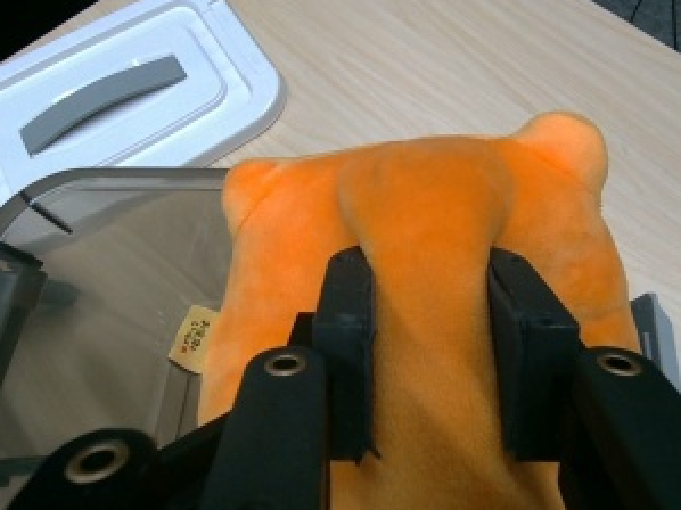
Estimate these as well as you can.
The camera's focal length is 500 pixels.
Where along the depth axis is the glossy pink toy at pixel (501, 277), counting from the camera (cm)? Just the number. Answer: can't see any glossy pink toy
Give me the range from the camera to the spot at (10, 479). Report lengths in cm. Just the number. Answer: 27.0
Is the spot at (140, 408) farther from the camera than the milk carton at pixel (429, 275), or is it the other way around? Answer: not found
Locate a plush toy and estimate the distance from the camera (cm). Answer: (433, 242), 9.4 centimeters
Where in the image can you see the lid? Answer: (110, 87)
